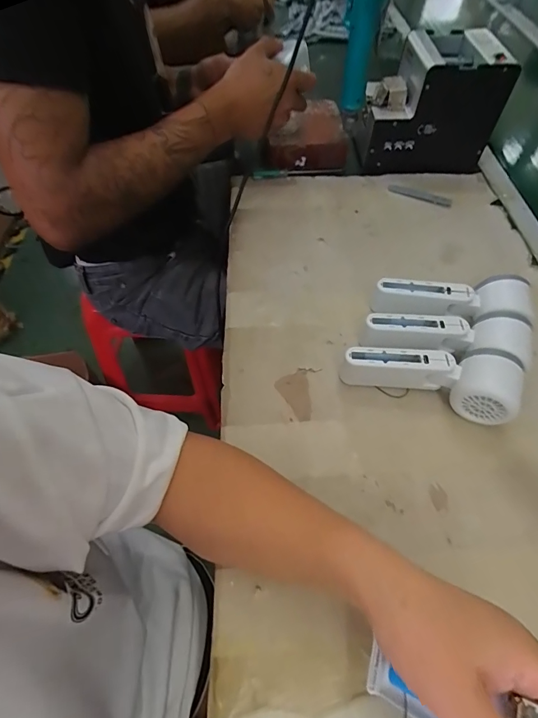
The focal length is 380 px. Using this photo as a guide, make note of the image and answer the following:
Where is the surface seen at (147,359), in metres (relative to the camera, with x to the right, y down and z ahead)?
(-0.426, 0.001, 1.317)

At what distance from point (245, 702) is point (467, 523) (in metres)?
0.215

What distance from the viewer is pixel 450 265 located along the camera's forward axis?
0.495m

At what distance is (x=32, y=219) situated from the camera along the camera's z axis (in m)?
0.426

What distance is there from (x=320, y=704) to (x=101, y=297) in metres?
0.650

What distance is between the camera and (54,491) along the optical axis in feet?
0.654

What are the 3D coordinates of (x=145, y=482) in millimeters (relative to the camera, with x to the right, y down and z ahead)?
(-85, 86, 262)

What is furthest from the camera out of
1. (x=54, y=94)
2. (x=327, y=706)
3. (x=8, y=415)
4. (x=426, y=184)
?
(x=426, y=184)

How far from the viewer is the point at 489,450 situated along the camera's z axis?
13.86 inches

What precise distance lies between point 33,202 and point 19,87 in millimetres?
101

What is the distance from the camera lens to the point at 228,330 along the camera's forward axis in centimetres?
42.9

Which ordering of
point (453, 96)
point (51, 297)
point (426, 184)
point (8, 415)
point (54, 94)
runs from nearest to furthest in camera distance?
point (8, 415) < point (54, 94) < point (453, 96) < point (426, 184) < point (51, 297)

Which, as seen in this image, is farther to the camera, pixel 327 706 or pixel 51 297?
pixel 51 297

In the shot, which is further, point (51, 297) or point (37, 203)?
point (51, 297)

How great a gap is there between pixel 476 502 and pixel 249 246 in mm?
388

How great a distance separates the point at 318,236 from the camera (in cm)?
50.9

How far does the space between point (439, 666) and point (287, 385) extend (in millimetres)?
250

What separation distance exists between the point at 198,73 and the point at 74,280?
113.6 centimetres

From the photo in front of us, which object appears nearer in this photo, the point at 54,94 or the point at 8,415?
the point at 8,415

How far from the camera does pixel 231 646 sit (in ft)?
0.897

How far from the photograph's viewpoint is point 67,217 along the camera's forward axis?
42.0 centimetres

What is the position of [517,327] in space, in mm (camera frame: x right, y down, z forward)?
(246, -31, 373)

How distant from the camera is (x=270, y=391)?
1.271 ft
